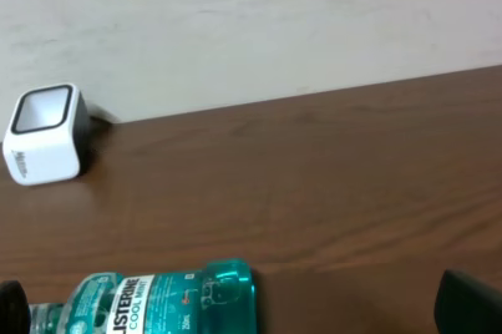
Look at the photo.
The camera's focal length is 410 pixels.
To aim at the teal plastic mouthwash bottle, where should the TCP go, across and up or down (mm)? left by 32 / down by 119
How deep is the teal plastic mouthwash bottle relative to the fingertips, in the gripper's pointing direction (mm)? 117
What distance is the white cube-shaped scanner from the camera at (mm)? 467
